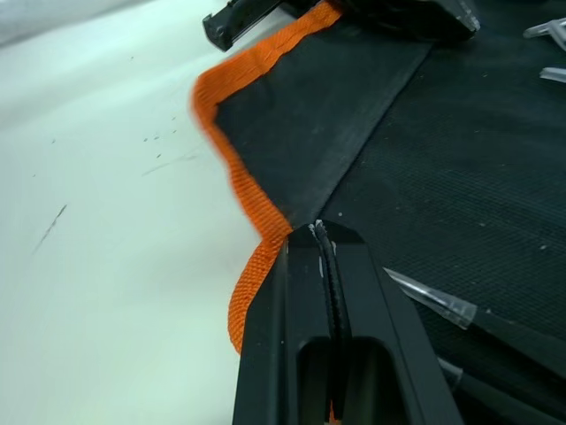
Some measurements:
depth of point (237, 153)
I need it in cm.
12.5
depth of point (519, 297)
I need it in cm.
8.9
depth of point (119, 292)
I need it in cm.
10.6
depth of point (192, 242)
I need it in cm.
11.0
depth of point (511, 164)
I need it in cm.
11.3
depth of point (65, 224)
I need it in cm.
12.7
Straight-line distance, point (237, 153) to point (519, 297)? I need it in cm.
9.6
